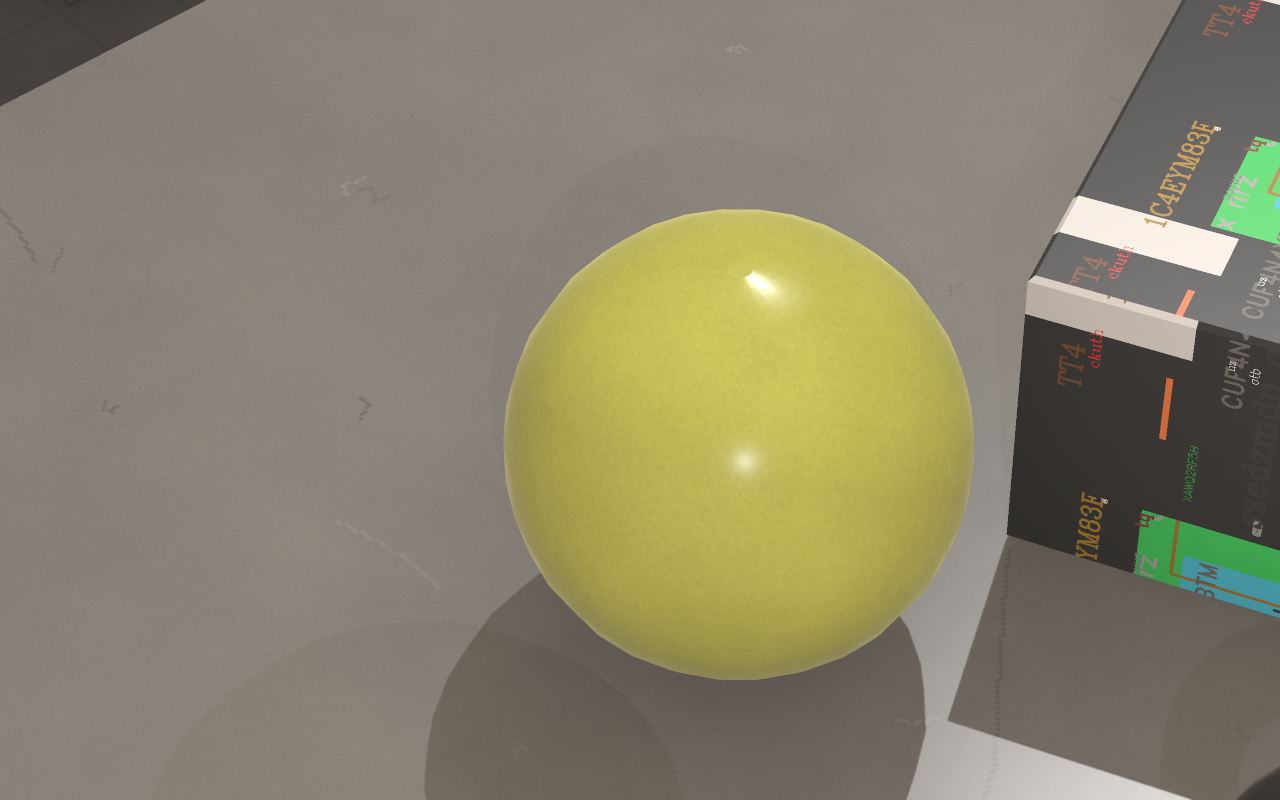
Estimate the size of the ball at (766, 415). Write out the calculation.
Actual span ~ 6.5 cm
Opposite edges: (572, 609), (905, 277)
Apparent span = sqrt((905 - 572)**2 + (609 - 277)**2) = 470 px
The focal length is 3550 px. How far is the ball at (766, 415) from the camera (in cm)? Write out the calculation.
Distance = focal length * actual span / apparent span = 3550 * 6.5 / 470 = 49.1 cm
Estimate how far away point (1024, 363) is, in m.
0.51
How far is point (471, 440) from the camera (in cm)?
55.3
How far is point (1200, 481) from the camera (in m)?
0.51
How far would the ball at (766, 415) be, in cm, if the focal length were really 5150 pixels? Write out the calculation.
Distance = focal length * actual span / apparent span = 5150 * 6.5 / 470 = 71.2 cm
